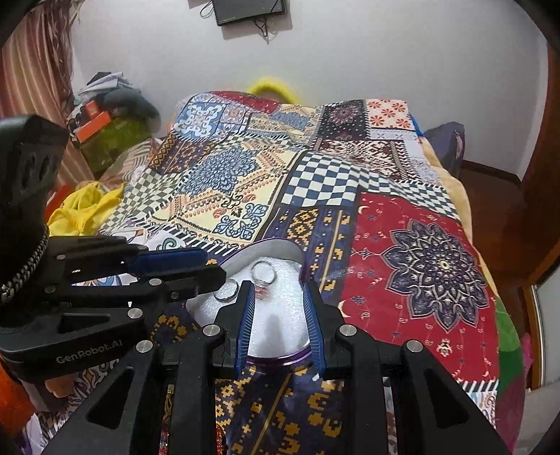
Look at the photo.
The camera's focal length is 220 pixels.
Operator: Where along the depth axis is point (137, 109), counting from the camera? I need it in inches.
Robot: 48.1 inches
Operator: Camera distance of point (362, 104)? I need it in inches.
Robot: 22.0 inches
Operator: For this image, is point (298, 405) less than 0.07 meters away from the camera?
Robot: No
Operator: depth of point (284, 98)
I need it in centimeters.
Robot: 118.6 centimeters
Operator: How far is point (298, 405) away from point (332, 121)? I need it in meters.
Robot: 0.645 meters
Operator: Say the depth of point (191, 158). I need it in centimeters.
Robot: 47.3 centimeters
